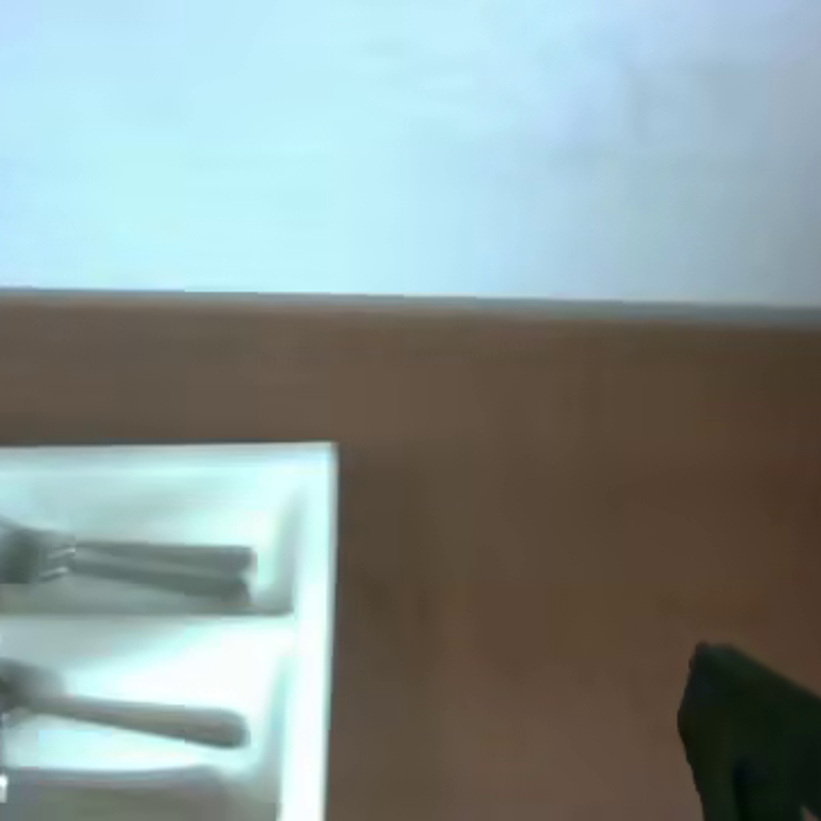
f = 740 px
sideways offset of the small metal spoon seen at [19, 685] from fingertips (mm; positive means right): -177
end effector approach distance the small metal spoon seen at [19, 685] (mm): 245
